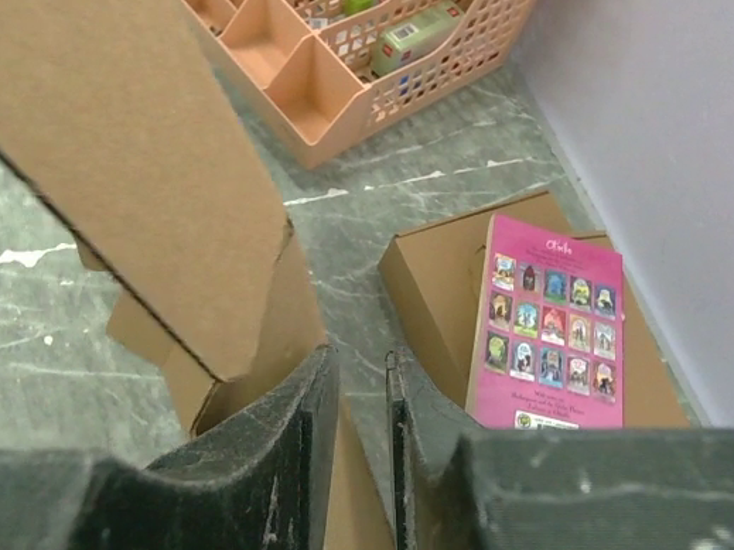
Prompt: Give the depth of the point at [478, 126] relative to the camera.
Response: 66.9 cm

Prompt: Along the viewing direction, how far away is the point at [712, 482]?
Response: 3.1 cm

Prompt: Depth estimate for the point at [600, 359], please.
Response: 44.8 cm

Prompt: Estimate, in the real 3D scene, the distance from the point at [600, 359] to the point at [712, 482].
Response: 45.5 cm

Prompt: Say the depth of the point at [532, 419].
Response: 41.4 cm

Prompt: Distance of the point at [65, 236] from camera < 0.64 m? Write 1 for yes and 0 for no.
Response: 1

